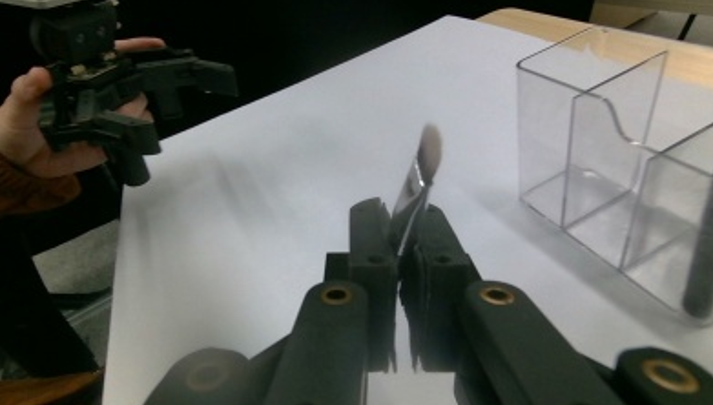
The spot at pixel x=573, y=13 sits 45.3 inches from the camera.
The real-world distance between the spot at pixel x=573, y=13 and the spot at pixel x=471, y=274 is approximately 53.5 inches.
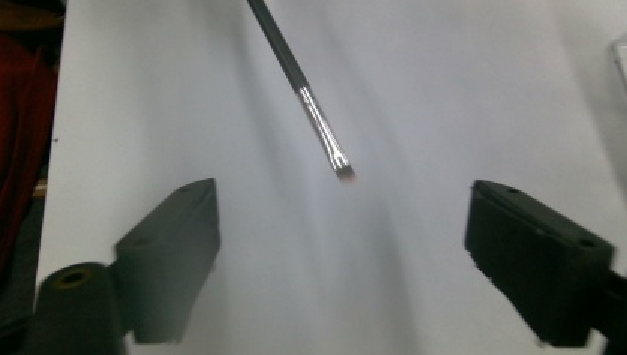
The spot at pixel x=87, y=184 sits 6.5 inches from the camera.
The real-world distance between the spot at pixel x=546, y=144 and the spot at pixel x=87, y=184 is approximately 9.3 inches.
